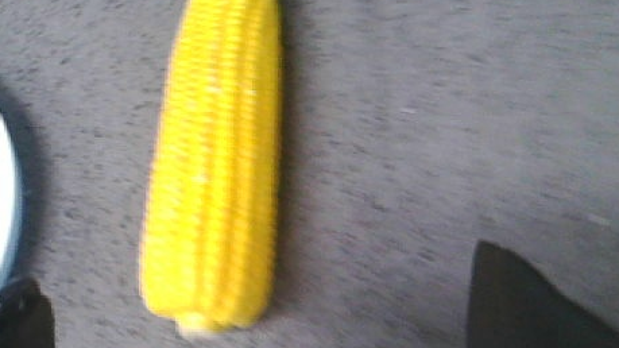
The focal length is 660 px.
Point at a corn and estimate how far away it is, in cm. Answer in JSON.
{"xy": [207, 256], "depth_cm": 23.5}
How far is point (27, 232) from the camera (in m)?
0.309
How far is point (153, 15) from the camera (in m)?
0.341
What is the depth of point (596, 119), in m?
0.269
